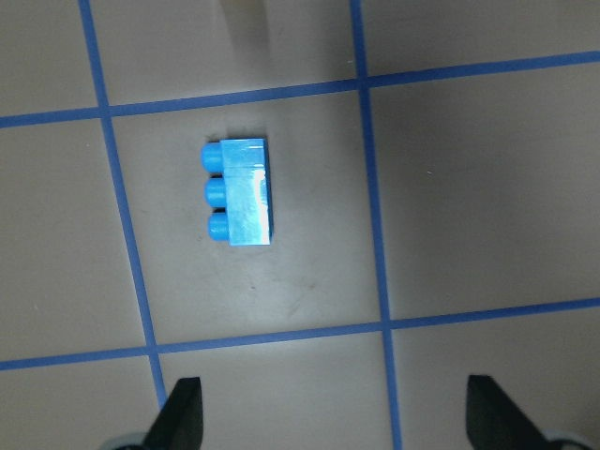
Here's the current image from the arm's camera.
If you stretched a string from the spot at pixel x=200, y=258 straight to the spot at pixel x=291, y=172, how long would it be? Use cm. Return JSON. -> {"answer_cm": 12.2}
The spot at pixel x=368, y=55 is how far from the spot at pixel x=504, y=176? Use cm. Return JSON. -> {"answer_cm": 17.2}
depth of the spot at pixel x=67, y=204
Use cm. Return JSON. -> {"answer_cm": 40.9}
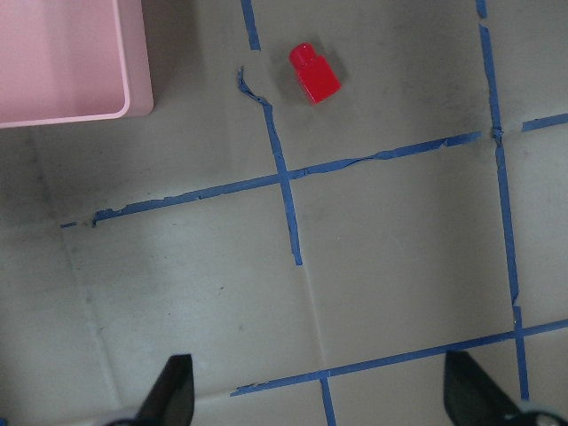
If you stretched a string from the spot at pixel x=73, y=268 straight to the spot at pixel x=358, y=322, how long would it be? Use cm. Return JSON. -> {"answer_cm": 33.0}
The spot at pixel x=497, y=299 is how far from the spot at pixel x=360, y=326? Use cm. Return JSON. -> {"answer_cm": 16.4}
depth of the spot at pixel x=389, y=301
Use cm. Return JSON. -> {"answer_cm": 47.7}
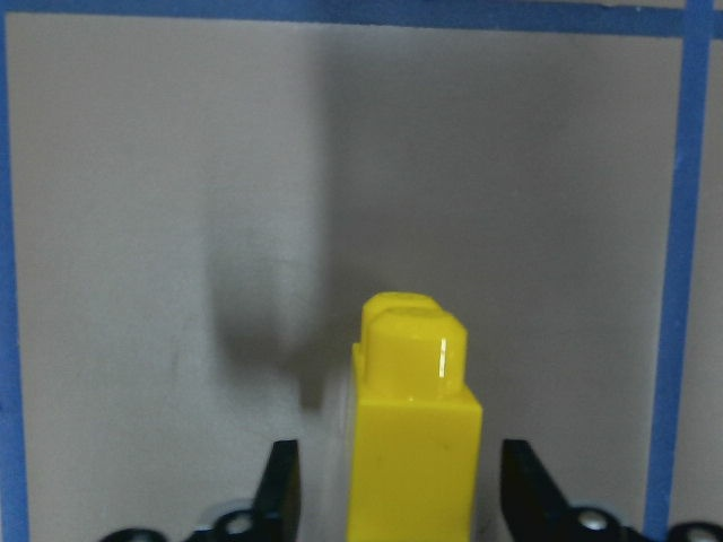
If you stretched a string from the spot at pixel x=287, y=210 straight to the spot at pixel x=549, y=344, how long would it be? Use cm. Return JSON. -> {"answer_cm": 10.7}
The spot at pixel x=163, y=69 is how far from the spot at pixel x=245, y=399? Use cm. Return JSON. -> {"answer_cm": 11.7}
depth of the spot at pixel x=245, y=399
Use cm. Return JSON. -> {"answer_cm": 18.8}
